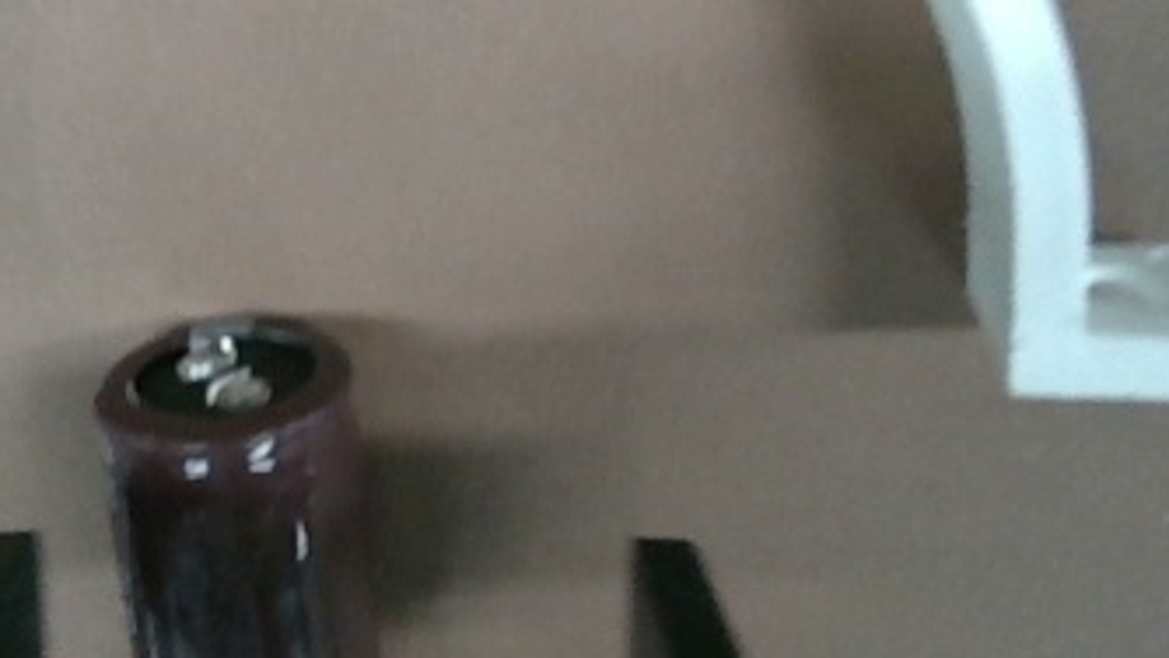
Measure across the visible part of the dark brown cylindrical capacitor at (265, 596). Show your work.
Actual span: about 2.8 cm
Opposite edges: (130, 617), (373, 580)
Span in the image = sqrt((373 - 130)^2 + (617 - 580)^2) = 246 px
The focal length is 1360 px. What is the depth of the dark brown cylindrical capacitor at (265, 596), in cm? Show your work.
Depth = focal length * actual span / span in the image = 1360 * 2.8 / 246 = 15.5 cm
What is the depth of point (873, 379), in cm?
16.9
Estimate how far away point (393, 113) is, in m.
0.160
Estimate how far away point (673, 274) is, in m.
0.165
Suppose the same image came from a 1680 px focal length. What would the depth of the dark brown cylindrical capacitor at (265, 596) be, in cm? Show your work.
Depth = focal length * actual span / span in the image = 1680 * 2.8 / 246 = 19.1 cm
